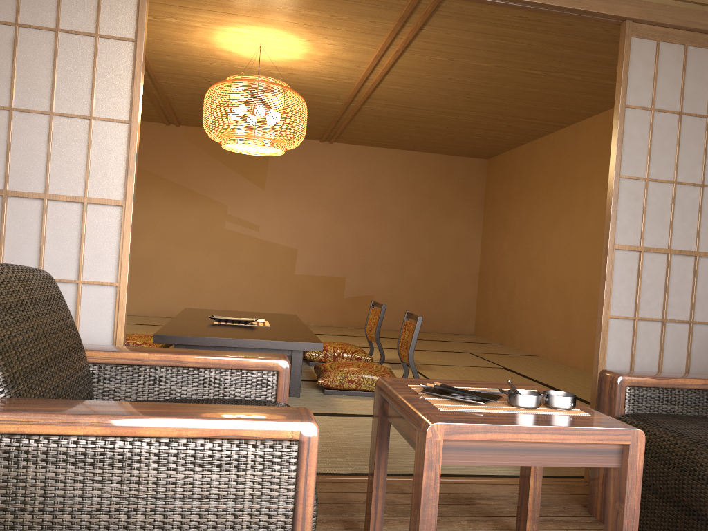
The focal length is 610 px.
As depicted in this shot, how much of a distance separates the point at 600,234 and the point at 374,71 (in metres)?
2.61

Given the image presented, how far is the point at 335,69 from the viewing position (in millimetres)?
5221

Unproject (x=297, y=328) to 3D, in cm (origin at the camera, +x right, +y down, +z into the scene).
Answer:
(-41, 37, 444)

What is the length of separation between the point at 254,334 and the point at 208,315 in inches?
45.2

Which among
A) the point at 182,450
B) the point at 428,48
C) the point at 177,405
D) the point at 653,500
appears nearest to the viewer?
the point at 182,450

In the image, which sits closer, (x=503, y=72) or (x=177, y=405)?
(x=177, y=405)

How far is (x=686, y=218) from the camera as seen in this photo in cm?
358

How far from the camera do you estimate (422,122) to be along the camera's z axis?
6849 millimetres

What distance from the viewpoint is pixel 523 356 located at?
22.0 feet

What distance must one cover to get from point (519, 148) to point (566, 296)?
2.27 meters

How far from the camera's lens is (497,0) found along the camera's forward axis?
2.46 m

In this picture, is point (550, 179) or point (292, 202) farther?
point (292, 202)

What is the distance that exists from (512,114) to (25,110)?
5.03 m

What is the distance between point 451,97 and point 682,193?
264cm

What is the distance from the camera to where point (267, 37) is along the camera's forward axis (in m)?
4.60

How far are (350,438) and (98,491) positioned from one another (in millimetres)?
1965

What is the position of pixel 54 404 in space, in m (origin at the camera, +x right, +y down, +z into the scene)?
(-0.57, 0.24, 1.16)

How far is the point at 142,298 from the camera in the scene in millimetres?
7922

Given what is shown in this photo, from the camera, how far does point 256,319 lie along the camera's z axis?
4.57 m

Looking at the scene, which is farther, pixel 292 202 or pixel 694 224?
pixel 292 202

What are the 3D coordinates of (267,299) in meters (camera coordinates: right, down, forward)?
(-1.16, 0.29, 8.20)

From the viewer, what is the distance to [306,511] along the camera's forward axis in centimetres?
118

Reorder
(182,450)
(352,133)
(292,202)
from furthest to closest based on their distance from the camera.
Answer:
(292,202) → (352,133) → (182,450)
